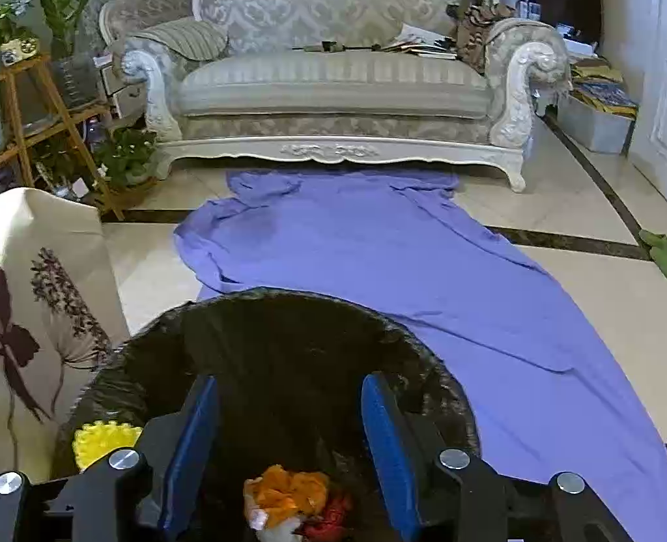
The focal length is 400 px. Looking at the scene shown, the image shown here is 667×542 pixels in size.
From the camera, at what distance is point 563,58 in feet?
4.008

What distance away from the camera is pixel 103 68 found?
1.485 metres

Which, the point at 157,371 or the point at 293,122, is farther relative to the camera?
the point at 293,122

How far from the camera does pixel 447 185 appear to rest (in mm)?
1547

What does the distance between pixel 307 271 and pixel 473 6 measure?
1.449 meters

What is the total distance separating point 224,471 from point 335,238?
3.430 ft

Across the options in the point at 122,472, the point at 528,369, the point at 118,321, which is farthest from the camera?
the point at 528,369

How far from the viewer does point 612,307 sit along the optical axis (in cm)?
104.3

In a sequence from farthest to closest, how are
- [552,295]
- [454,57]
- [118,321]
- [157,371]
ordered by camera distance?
[454,57]
[552,295]
[118,321]
[157,371]

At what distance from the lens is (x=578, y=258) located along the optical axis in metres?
1.229

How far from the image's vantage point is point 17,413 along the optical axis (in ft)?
0.617

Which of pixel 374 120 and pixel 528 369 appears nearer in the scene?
pixel 528 369

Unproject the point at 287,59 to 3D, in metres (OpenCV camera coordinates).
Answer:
(-0.167, -0.856, 1.460)

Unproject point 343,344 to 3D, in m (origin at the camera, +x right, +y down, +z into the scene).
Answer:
(0.008, 0.058, 0.311)

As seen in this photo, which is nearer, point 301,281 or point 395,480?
point 395,480

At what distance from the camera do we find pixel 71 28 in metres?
1.055

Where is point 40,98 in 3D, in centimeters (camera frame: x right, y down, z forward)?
(-104.9, -65.3, 108.0)

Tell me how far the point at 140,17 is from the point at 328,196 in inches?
103.05

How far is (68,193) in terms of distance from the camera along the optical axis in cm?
133.0

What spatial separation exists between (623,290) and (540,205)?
1.738ft

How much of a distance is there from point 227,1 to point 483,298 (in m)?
1.955

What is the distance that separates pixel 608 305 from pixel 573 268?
0.190 m

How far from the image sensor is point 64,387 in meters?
0.308
